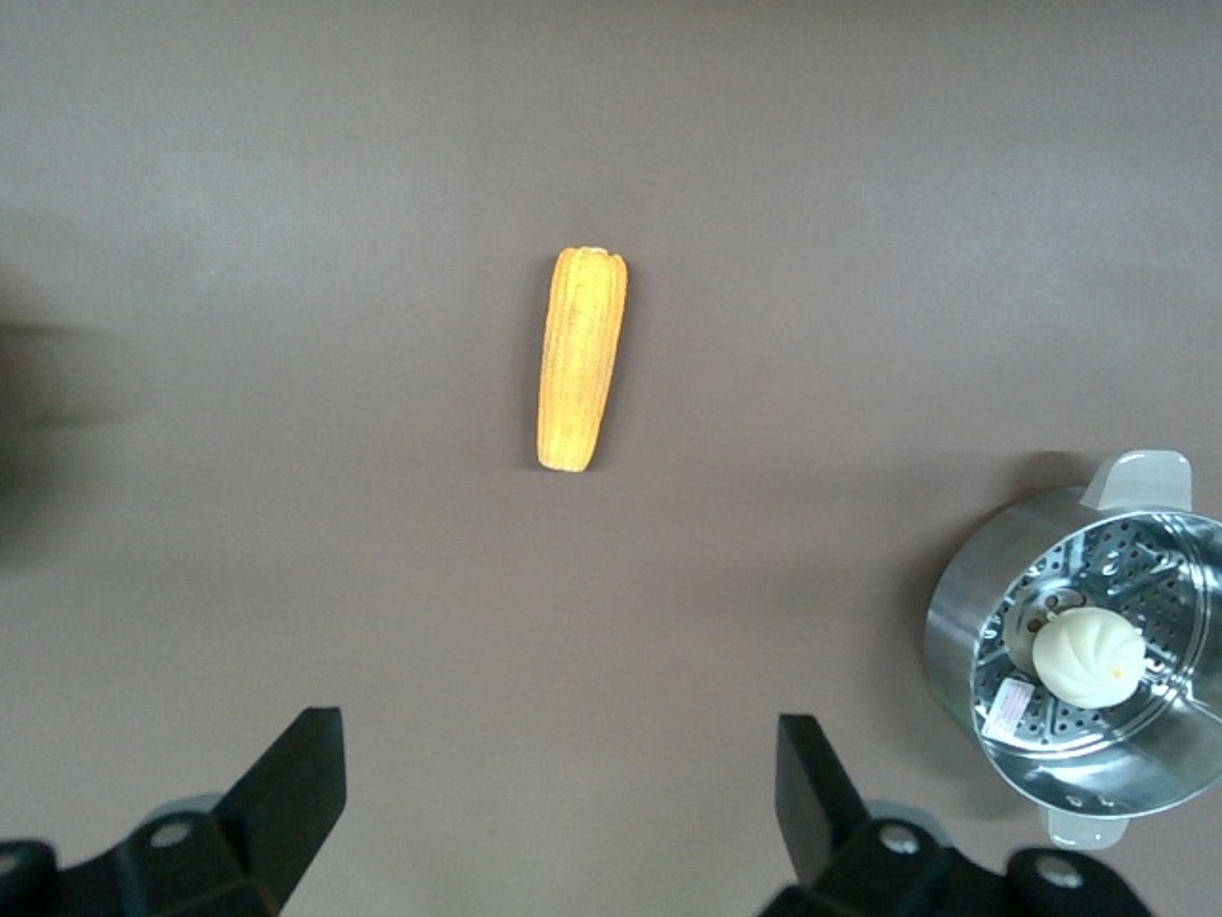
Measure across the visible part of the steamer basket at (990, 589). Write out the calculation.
Physical span ≈ 25.1 cm
Edges: (1022, 505), (1183, 802)
Span in pixels = √((1183 - 1022)² + (802 - 505)²) = 338 px
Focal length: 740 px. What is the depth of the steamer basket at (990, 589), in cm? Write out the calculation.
Distance from the camera = focal length × physical span / span in pixels = 740 × 25.1 / 338 = 55.0 cm
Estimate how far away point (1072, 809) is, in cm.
54.8
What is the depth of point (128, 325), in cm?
52.5
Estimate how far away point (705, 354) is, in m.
0.55
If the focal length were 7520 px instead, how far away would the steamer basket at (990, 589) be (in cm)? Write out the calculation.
Distance from the camera = focal length × physical span / span in pixels = 7520 × 25.1 / 338 = 558.4 cm
